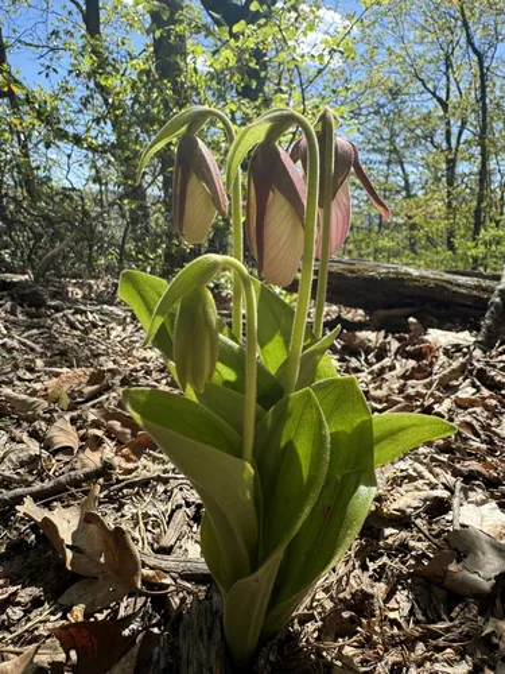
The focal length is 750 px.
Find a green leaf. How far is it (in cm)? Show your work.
Location: (331, 499)
Opposite edges: (278, 628), (353, 378)
Apparent size = √((353 - 278)² + (628 - 378)²) = 261 px
Actual size ≈ 11.4 cm
Distance from the camera = focal length × actual size / apparent size = 750 × 11.4 / 261 = 32.8 cm
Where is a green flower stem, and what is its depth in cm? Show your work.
Location: (306, 256)
Opposite edges: (292, 391), (309, 121)
Apparent size = √((309 - 292)² + (391 - 121)²) = 271 px
Actual size ≈ 11.7 cm
Distance from the camera = focal length × actual size / apparent size = 750 × 11.7 / 271 = 32.4 cm
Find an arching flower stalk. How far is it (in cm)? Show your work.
Location: (337, 198)
Opposite edges: (318, 336), (331, 115)
Apparent size = √((331 - 318)² + (336 - 115)²) = 221 px
Actual size ≈ 10.7 cm
Distance from the camera = focal length × actual size / apparent size = 750 × 10.7 / 221 = 36.3 cm
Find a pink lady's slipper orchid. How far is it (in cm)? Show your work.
Location: (275, 213)
Opposite edges: (270, 143), (280, 285)
Apparent size = √((280 - 270)² + (285 - 143)²) = 142 px
Actual size ≈ 6.3 cm
Distance from the camera = focal length × actual size / apparent size = 750 × 6.3 / 142 = 33.3 cm
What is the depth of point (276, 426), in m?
0.322
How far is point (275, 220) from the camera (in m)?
0.336
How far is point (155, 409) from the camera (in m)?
0.310
